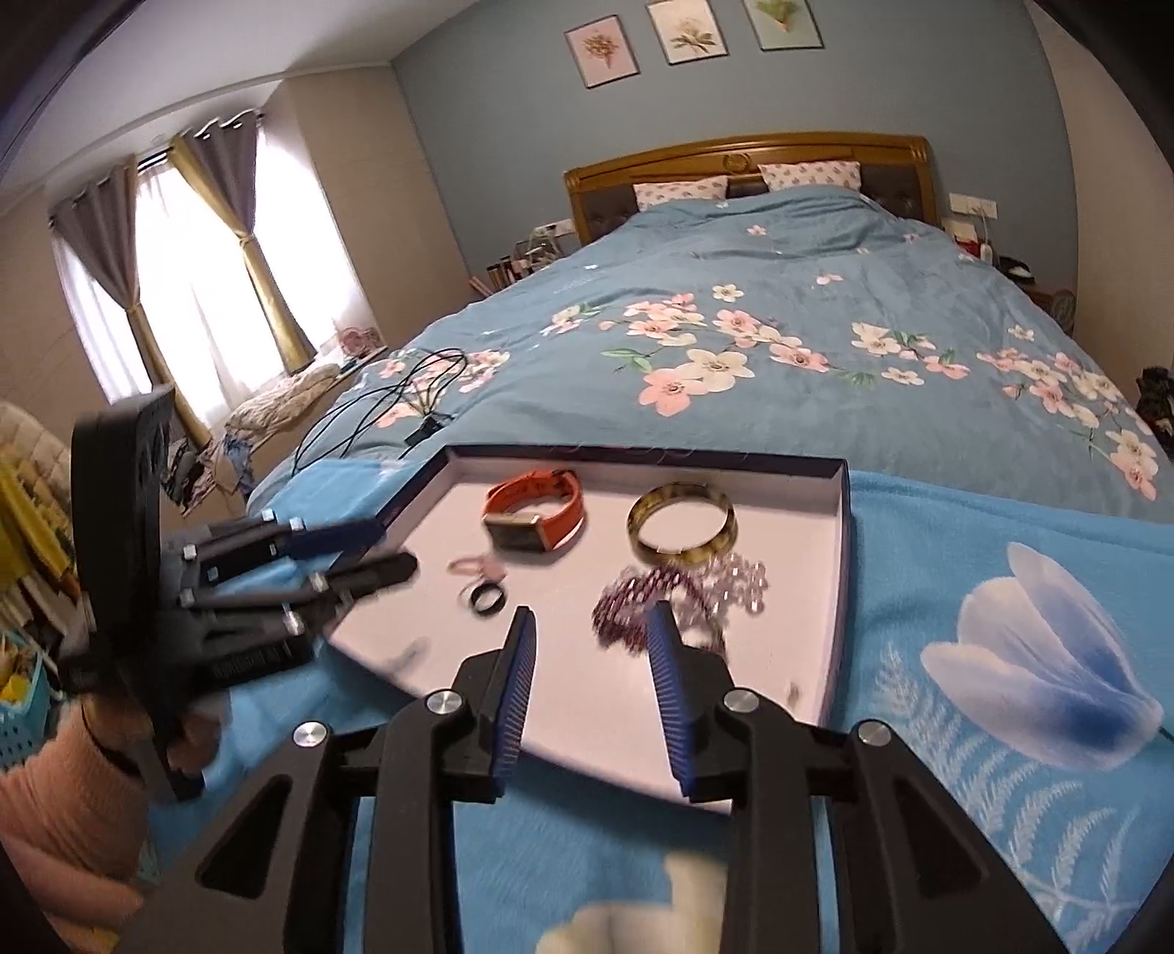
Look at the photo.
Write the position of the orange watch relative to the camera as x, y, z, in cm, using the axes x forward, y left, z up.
(26.8, 4.7, -1.2)

